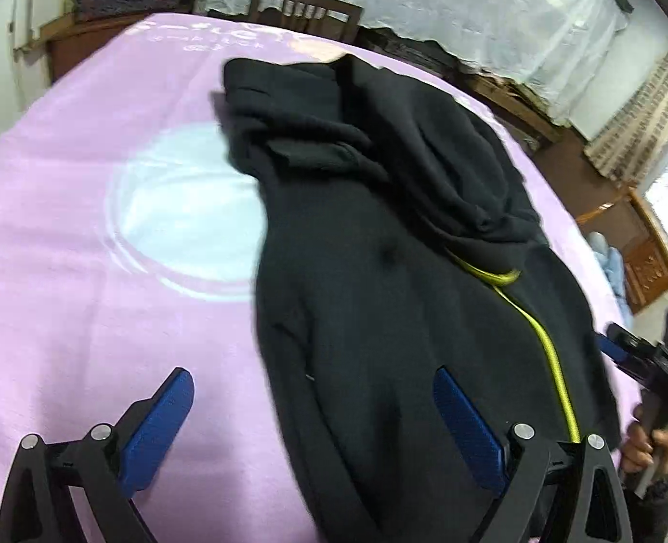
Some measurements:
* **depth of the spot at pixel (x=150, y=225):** 0.133 m
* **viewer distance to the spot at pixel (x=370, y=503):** 0.093 m
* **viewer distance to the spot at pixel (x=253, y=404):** 0.109 m
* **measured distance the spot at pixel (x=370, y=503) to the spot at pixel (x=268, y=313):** 0.093 m
